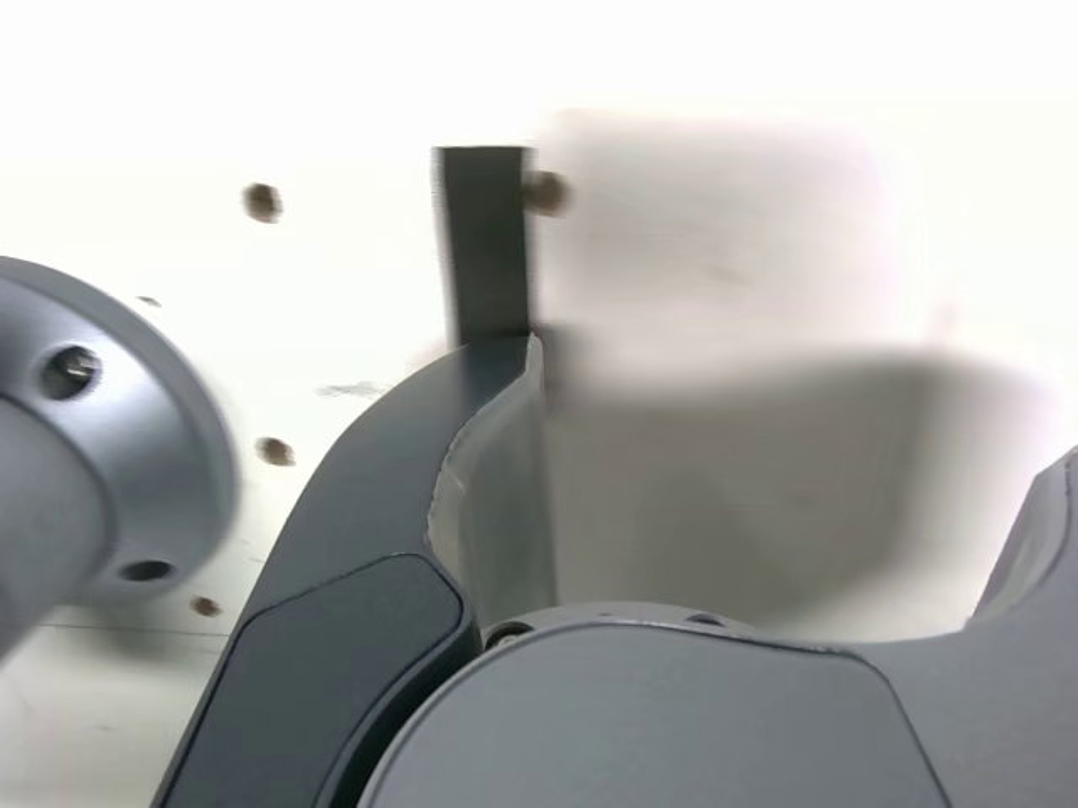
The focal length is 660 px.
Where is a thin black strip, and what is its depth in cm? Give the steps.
Position in the image: (487, 241)
Edges: (447, 248), (526, 247)
Apparent size = sqrt((526 - 447)^2 + (248 - 247)^2) = 79 px
True size ≈ 1.8 cm
Distance from the camera = focal length * true size / apparent size = 660 * 1.8 / 79 = 15.0 cm
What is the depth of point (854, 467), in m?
0.16
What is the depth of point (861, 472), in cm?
16.3
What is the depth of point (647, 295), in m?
0.15
